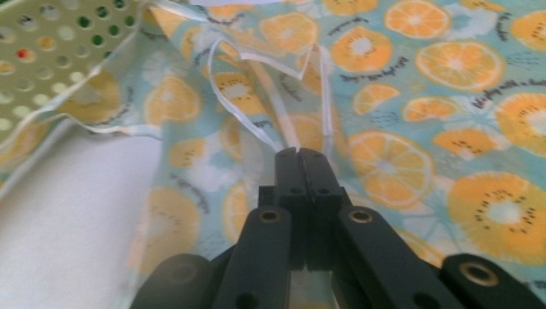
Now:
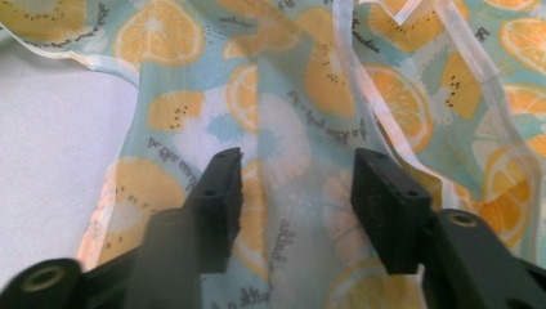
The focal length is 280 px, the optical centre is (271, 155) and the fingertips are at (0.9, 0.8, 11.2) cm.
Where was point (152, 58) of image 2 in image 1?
[168, 119]
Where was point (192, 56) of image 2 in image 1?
[194, 113]
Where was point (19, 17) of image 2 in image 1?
[78, 108]
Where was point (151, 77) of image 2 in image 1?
[169, 132]
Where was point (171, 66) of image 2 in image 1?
[181, 122]
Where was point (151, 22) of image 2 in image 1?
[165, 94]
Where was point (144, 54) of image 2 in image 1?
[163, 117]
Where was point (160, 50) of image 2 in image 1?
[173, 113]
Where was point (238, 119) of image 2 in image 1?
[229, 153]
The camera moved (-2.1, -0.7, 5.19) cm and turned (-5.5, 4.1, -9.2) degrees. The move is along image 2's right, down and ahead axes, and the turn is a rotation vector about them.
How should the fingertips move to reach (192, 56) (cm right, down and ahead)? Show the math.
Same point in image 1: (194, 113)
Lens distortion: small, but there's too little parallax to triangulate reliably
Depth ≈ 13.3 cm
Right of the camera = (x − centre x) × depth / focal length = (192 − 271) × 13.3 / 280 = -3.8 cm
Down from the camera = (y − centre y) × depth / focal length = (56 − 155) × 13.3 / 280 = -4.7 cm
From the fingertips = (right, down, depth) − fingertips = (-3.8, -4.7, 13.3) − (0.9, 0.8, 11.2) = (-4.7, -5.5, 2.1) cm
Between the fingers? no
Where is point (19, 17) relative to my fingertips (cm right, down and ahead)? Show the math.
Same point in image 1: (78, 108)
Lens distortion: small
With the camera's turn undone = (78, 108) rotated by (5.5, -4.1, 9.2) degrees = (54, 42)
Disparity in x = 54 − 19 = 35 px
Pixels from centre = 54 − 271 = -217 px
Depth = (focal length × move right − pixels from centre × move ahead) / disparity = (280 × (-2.1) − (-217) × 5.19) / 35 = (-588 − (-1126.23)) / 35 = 538.23 / 35 = 15.4 cm
Right of the camera = (x − centre x) × depth / focal length = (19 − 271) × 15.4 / 280 = -13.9 cm
Down from the camera = (y − centre y) × depth / focal length = (17 − 155) × 15.4 / 280 = -7.6 cm
From the fingertips = (right, down, depth) − fingertips = (-13.9, -7.6, 15.4) − (0.9, 0.8, 11.2) = (-14.8, -8.4, 4.2) cm
Between the fingers? no
